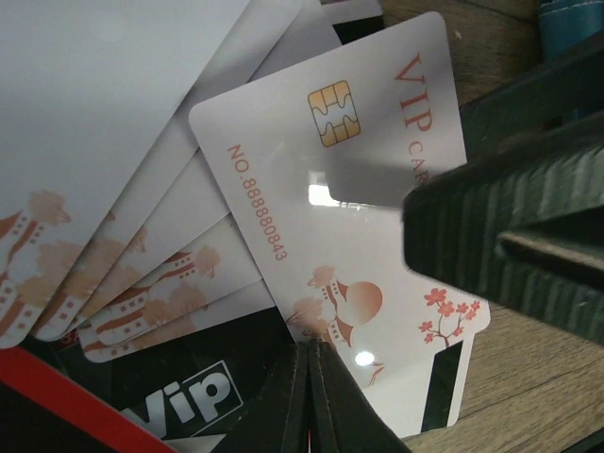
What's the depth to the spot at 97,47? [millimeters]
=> 63
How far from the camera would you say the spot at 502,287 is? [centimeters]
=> 6.0
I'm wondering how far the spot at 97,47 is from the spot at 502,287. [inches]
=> 3.1
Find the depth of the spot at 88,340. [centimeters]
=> 7.1
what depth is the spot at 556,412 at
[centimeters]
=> 16.3
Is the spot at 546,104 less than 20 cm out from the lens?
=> Yes.
